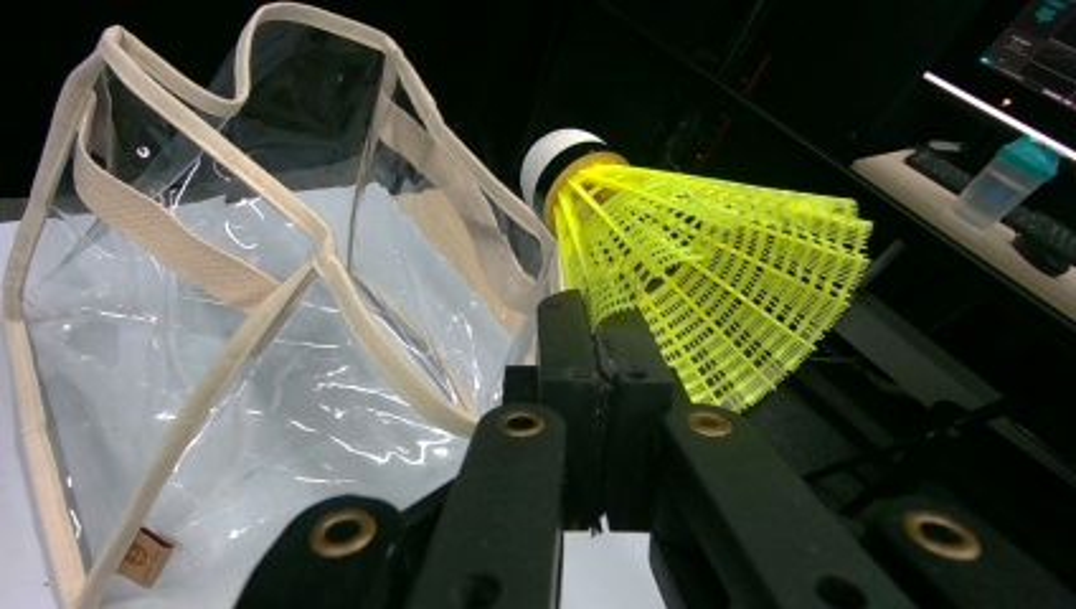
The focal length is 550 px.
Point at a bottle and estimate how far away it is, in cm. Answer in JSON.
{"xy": [1021, 168], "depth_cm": 89.7}
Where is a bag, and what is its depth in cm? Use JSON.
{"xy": [277, 285], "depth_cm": 25.1}
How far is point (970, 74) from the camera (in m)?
1.144
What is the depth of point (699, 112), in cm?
173.0
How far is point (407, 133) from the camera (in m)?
0.360
